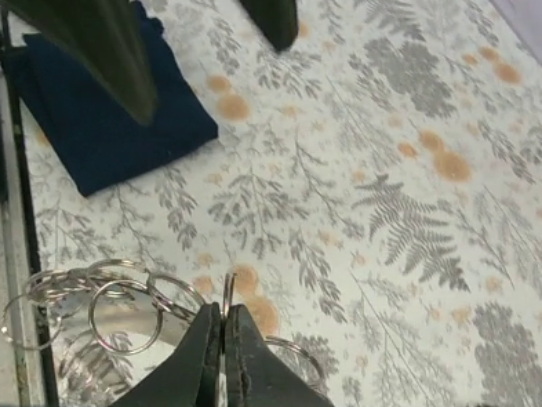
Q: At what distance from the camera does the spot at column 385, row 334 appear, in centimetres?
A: 50.6 cm
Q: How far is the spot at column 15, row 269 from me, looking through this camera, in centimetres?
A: 46.4 cm
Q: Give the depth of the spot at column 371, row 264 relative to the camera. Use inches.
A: 21.6 in
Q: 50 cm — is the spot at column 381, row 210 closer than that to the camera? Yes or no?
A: No
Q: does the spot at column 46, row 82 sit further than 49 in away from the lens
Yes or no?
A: No
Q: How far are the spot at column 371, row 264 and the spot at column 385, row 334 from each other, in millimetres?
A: 75 mm
